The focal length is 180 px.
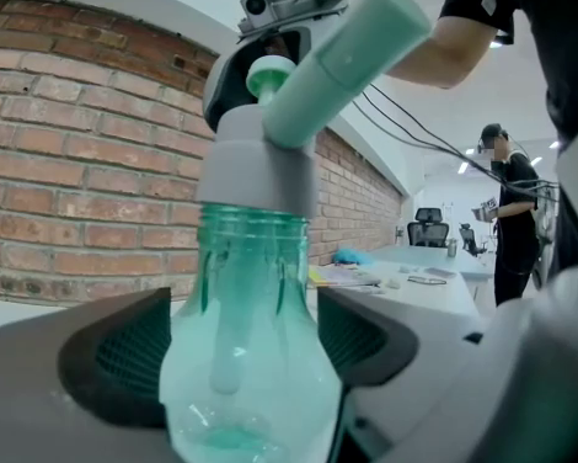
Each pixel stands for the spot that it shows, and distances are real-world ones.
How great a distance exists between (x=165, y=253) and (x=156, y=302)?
0.381m

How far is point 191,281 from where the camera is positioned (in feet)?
1.401

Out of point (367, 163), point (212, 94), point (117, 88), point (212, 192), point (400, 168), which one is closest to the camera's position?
point (212, 192)

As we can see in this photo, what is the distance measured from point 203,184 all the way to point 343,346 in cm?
10.0

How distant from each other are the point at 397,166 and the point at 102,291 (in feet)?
7.086

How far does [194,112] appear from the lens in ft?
1.235

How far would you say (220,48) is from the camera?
0.333m

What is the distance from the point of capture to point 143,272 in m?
0.334

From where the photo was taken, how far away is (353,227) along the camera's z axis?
121.3 cm

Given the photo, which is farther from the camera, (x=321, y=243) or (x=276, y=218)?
(x=321, y=243)

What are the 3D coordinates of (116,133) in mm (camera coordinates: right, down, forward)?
(-356, -197, 246)

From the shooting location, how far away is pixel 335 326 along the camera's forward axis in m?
0.081

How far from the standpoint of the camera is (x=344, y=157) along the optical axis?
1.059 m

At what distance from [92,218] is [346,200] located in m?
1.132

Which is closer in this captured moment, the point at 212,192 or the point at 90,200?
the point at 212,192

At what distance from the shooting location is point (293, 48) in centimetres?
10.9

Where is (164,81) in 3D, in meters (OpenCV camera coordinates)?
(-0.296, -0.366, 0.296)
